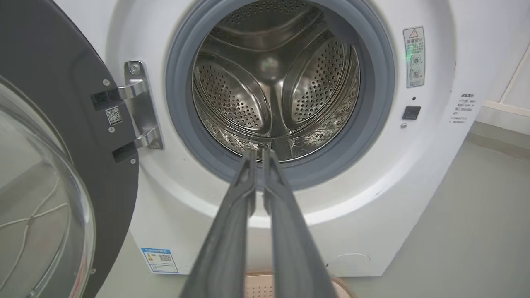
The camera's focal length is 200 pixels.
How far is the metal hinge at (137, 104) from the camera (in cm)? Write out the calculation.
True span ~ 12.4 cm
Opposite edges: (127, 61), (147, 146)
Span in the image = sqrt((147 - 127)**2 + (146 - 61)**2) = 87 px
Depth = focal length * true span / span in the image = 200 * 12.4 / 87 = 28.5 cm
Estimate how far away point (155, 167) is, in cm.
36.7
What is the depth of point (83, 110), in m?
0.222
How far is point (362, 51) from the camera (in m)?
0.294
